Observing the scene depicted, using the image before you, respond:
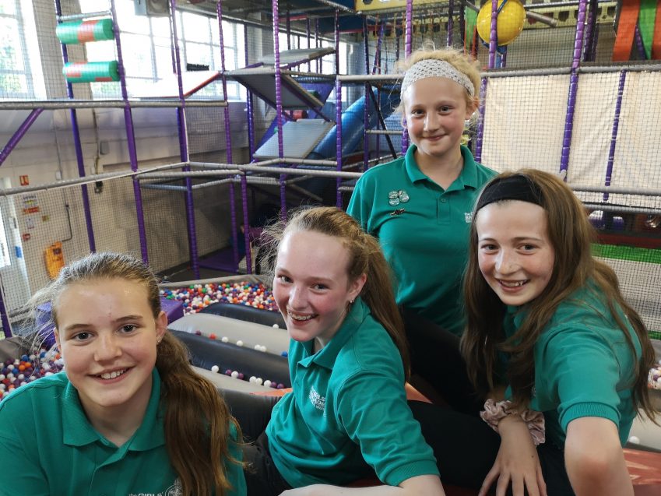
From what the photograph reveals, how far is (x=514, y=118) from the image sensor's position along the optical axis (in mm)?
3340

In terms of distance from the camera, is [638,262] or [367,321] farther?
[638,262]

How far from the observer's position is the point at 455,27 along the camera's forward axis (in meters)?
8.80

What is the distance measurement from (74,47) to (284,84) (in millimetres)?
2121

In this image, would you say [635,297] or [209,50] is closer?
[635,297]

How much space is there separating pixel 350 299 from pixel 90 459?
0.67 m

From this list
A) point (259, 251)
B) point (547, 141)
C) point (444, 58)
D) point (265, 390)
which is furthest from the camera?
point (259, 251)

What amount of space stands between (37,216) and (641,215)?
19.3ft

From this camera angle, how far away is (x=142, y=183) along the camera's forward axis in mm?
5684

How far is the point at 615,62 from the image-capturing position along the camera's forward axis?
10.0 ft

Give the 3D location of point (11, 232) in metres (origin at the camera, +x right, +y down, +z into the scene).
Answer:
(-2.86, -0.14, 4.39)

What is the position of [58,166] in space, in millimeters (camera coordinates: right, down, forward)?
(-2622, -787, 4719)

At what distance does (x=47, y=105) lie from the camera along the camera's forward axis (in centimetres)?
343

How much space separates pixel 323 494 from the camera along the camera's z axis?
1079 mm

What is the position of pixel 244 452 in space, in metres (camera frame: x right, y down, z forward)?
(-0.25, 0.58, 1.40)

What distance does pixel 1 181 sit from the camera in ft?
13.9

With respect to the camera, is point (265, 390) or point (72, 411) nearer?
point (72, 411)

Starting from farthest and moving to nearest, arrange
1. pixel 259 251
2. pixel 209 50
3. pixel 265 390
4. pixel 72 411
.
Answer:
pixel 209 50, pixel 259 251, pixel 265 390, pixel 72 411

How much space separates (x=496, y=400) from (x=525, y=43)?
8610 millimetres

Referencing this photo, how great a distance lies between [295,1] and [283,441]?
20.6 feet

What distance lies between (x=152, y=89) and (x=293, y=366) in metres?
4.68

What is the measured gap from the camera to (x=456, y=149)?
5.44ft

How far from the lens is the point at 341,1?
20.8ft
